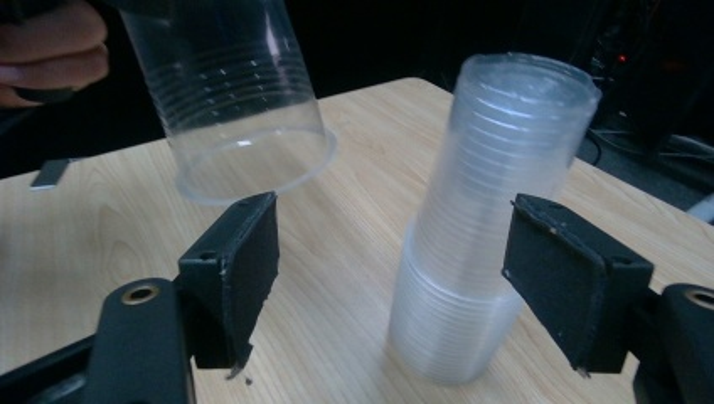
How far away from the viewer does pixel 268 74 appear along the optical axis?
0.130 metres

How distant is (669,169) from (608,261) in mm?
1933

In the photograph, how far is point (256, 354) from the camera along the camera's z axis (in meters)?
0.238

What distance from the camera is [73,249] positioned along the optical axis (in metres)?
0.297

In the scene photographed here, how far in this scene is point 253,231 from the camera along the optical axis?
82 mm

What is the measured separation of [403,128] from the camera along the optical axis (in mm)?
476

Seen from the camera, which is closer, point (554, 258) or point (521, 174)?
point (554, 258)

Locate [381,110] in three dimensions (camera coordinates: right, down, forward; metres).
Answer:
(0.035, -0.128, 0.515)

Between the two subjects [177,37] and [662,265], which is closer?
[177,37]

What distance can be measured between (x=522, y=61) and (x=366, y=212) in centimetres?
22.2

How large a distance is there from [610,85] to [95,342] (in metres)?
1.950

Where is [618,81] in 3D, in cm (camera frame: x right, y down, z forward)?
(113.1, -51.7, 156.5)

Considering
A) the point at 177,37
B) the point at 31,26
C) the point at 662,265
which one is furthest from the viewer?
the point at 662,265

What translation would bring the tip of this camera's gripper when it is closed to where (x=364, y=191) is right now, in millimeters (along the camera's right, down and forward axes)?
(0, -17, 262)

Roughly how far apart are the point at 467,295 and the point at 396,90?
0.457 metres

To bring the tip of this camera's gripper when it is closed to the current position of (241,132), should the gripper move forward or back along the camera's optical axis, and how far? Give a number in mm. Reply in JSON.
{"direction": "forward", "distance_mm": 19}

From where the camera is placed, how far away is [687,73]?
134.5 cm

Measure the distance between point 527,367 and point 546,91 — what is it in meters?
0.192

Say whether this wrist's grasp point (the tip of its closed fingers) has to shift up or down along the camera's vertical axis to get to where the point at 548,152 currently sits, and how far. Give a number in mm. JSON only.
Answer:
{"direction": "up", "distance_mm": 24}

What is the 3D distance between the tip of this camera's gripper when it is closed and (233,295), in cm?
5.4

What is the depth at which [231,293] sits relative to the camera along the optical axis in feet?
0.229

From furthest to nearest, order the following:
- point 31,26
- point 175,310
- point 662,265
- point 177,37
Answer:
1. point 662,265
2. point 31,26
3. point 177,37
4. point 175,310

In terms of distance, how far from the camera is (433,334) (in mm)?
195

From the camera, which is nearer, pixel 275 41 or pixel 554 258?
pixel 554 258

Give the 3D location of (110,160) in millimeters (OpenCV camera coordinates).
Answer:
(-268, -44, 396)

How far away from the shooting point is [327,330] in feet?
0.828

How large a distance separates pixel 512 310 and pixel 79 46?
0.812ft
